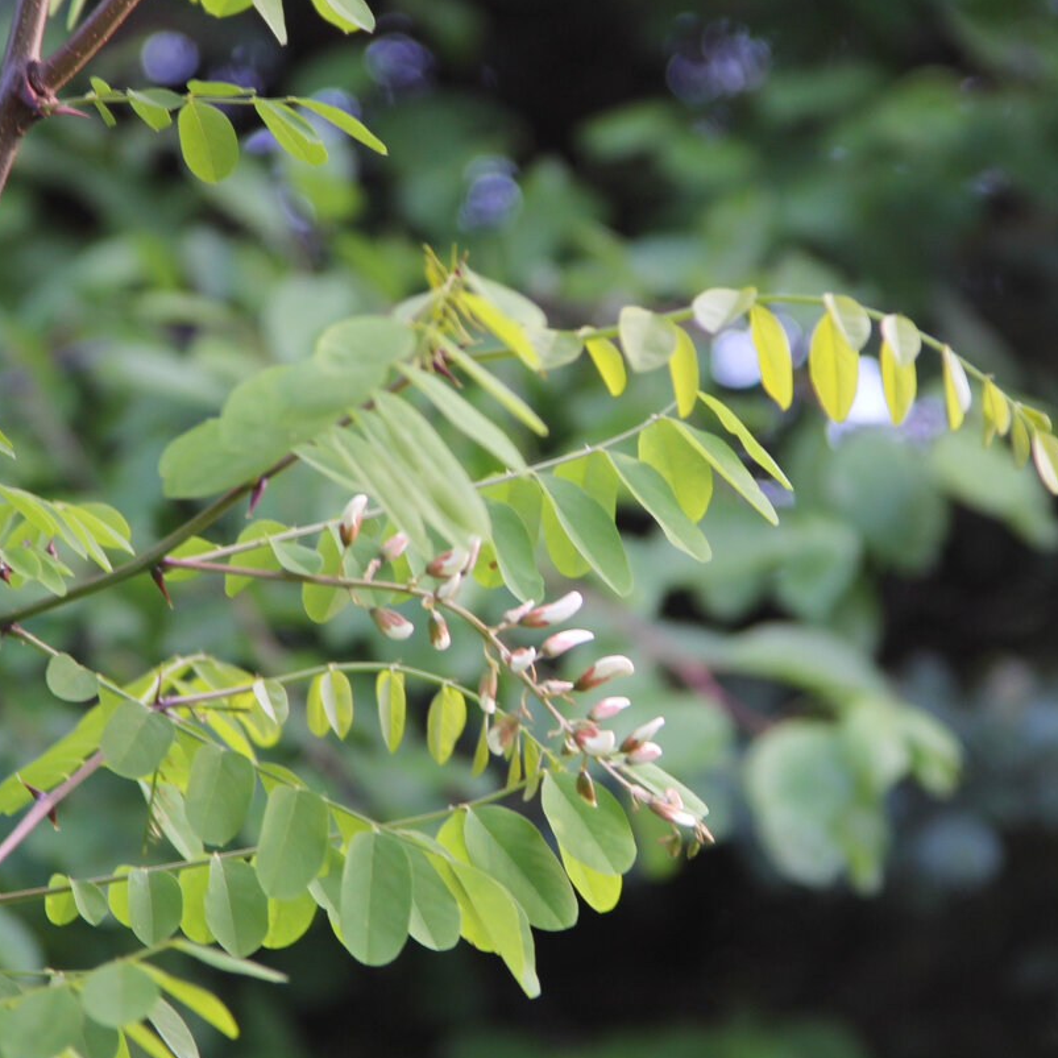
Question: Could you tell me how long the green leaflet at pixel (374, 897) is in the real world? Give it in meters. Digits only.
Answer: 0.032

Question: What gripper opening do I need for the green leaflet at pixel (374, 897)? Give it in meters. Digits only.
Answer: 0.017

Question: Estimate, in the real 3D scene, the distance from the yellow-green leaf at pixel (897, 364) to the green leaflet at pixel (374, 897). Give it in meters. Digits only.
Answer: 0.183

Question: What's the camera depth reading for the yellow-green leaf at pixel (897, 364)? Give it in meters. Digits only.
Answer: 0.567

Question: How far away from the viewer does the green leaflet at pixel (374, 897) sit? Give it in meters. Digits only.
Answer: 0.562

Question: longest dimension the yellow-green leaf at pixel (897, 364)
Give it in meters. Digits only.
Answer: 0.027

